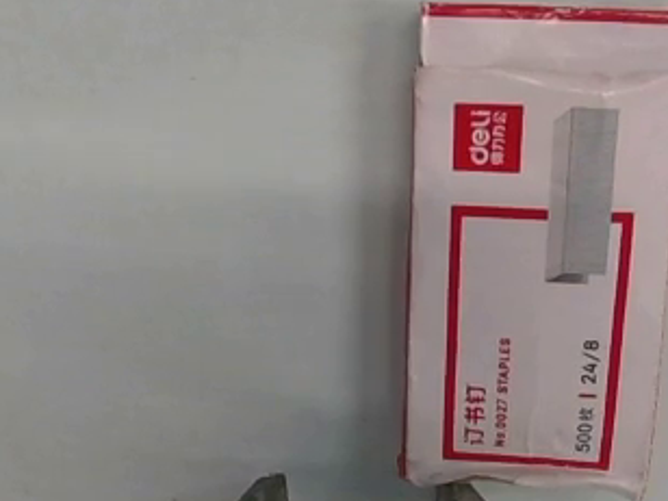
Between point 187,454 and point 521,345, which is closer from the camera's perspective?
point 521,345

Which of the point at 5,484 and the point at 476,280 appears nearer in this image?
the point at 476,280

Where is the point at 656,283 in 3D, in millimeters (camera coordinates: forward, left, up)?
(129, -50, -5)

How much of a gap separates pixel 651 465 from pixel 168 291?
0.09 m

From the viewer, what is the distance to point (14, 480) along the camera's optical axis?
0.17 metres

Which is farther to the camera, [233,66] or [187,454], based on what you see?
[187,454]

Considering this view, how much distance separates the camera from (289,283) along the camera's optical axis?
0.15 meters

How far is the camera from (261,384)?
0.512 ft

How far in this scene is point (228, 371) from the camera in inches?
6.18

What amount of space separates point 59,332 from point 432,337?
0.238 ft

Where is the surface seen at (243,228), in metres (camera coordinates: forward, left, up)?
(0.149, 0.016, 0.004)

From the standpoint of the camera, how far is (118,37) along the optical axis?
145 mm

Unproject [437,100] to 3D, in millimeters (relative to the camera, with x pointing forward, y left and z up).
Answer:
(128, -16, 22)

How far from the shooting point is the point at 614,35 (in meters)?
0.12

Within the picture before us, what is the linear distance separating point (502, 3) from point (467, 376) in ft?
0.19

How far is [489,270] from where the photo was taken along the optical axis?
0.13 metres

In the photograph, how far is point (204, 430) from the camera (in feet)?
0.53

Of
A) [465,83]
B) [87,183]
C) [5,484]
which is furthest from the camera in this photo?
[5,484]

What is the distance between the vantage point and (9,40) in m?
0.15

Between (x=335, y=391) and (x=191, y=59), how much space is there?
0.206 ft

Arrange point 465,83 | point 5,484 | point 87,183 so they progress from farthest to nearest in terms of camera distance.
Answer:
point 5,484, point 87,183, point 465,83

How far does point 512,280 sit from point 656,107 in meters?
0.03

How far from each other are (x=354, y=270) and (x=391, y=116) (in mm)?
27
